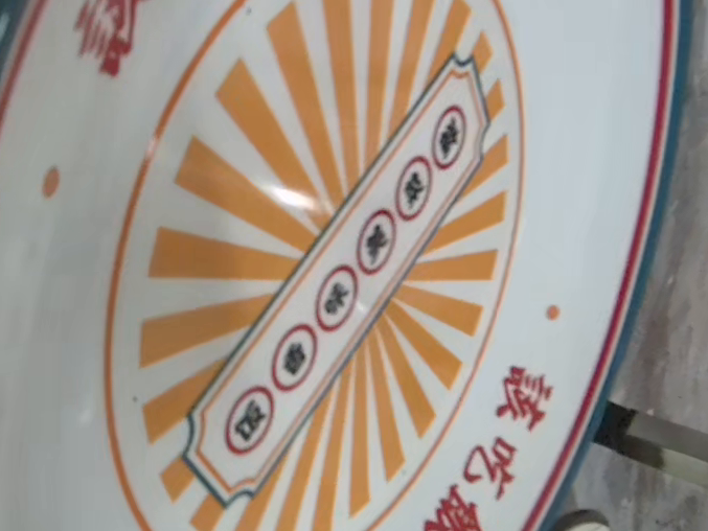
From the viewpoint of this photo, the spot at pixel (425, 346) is 0.17 m away.
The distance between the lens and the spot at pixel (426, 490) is 0.18 m.
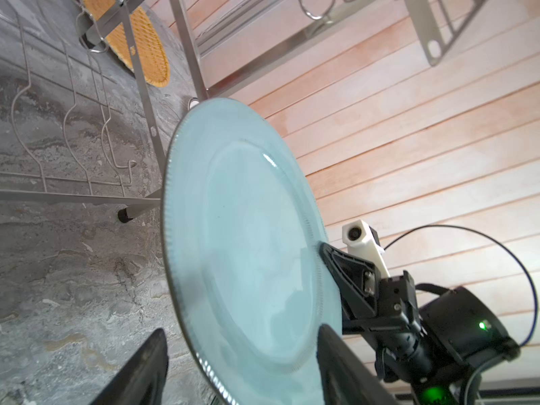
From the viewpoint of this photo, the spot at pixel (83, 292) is 0.19 m away.
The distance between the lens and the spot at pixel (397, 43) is 0.59 m.
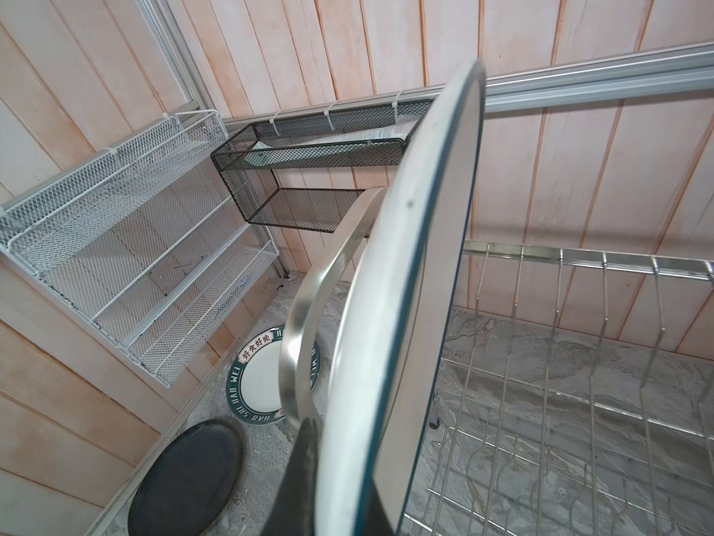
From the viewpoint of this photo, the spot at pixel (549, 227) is 0.48 m away.
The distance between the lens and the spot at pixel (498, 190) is 0.47 m.
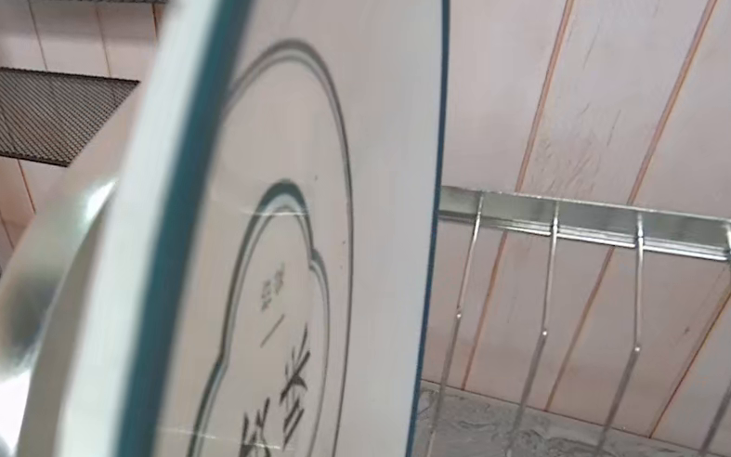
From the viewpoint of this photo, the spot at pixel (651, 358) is 0.56 m away.
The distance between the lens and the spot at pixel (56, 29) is 0.51 m.
